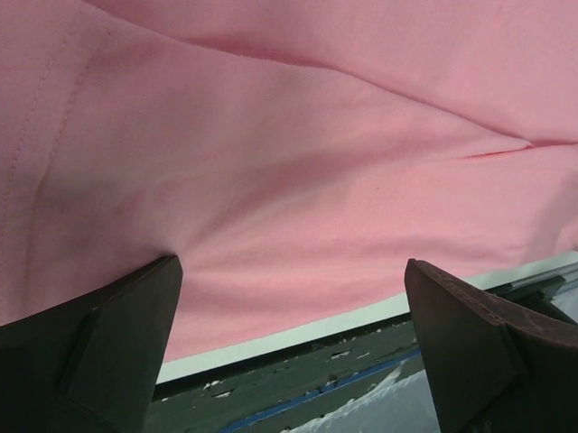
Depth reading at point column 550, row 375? about 6.3 centimeters
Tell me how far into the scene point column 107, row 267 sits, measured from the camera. about 13.5 centimeters
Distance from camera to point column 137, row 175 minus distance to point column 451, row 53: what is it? about -3.4 centimeters
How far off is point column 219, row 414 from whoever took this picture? about 24.7 centimeters
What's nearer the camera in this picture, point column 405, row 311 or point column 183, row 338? point column 183, row 338
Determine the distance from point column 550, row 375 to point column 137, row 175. about 11.3 centimeters
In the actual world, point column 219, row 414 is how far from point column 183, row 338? about 10.0 centimeters
